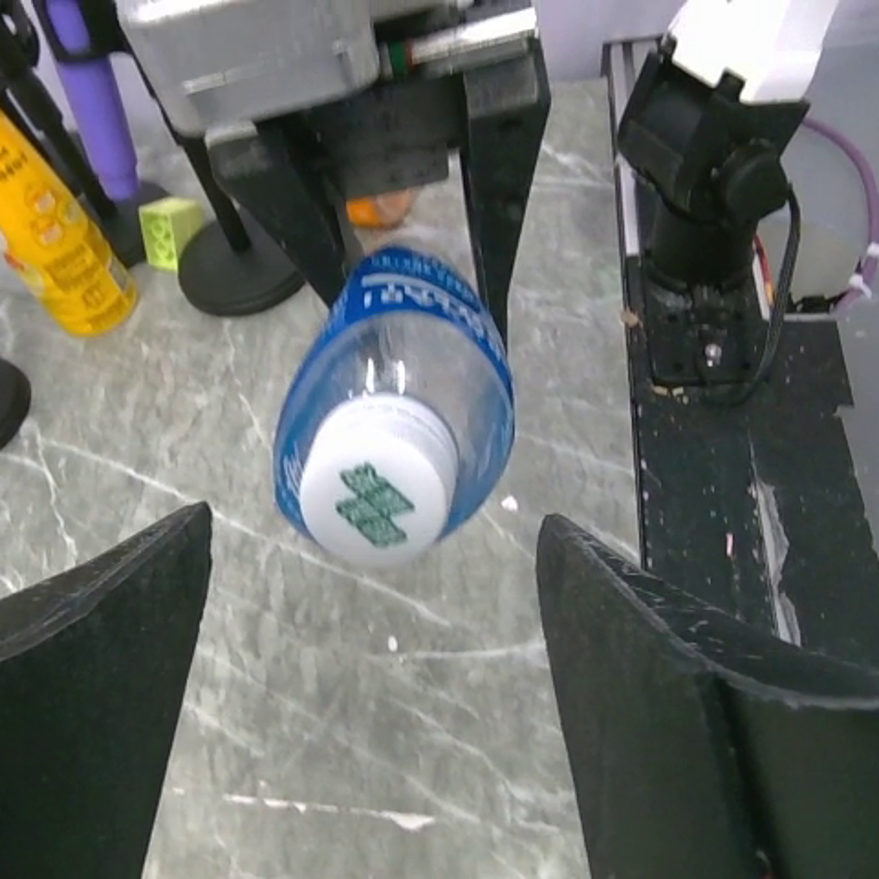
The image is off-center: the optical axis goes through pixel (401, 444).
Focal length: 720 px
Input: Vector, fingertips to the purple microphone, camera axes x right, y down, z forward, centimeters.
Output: (-18.2, -24.1, 27.2)
